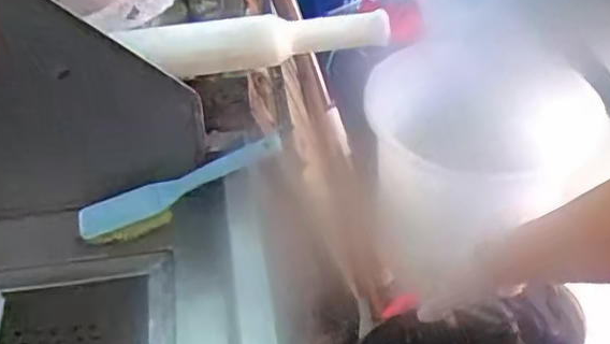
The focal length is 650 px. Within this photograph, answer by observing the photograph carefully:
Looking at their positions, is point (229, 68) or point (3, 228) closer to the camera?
point (229, 68)

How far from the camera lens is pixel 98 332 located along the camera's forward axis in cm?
71.3

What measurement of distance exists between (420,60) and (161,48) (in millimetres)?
757

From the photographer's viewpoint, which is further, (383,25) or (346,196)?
(346,196)

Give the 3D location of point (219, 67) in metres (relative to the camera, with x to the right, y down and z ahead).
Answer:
(-0.085, -0.104, 0.645)

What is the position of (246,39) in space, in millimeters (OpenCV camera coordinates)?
(-58, -132, 647)

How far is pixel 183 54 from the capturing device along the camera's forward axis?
61.4cm

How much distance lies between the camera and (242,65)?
64.3cm

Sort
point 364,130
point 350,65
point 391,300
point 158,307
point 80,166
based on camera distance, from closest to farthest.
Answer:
point 158,307 < point 80,166 < point 350,65 < point 364,130 < point 391,300

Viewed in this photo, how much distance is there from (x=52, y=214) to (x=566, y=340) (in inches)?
35.99

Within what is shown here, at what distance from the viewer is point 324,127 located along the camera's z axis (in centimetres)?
111.7

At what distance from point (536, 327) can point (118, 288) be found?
79.5cm

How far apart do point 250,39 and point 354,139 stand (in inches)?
23.07

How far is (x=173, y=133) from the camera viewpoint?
2.275ft

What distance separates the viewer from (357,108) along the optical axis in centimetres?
116.2

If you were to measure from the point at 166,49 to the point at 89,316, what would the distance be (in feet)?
0.971

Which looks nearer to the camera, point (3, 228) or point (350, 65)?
point (3, 228)

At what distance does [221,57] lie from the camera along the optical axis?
62.9cm

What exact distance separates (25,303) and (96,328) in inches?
3.19

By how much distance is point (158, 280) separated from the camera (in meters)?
0.655

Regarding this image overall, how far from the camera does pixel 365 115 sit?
47.30 inches

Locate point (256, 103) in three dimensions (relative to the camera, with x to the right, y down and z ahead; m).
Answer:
(-0.060, -0.084, 0.803)

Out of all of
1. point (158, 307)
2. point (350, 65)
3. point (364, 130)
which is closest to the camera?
point (158, 307)
